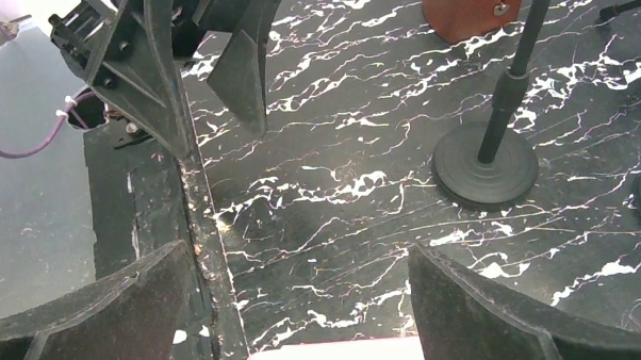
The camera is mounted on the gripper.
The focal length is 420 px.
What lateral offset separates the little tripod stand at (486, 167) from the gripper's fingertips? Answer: right: 0.198 m
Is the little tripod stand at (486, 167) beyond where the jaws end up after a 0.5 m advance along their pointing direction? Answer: no
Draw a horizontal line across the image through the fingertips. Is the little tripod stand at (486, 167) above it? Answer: yes
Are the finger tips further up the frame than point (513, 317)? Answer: yes
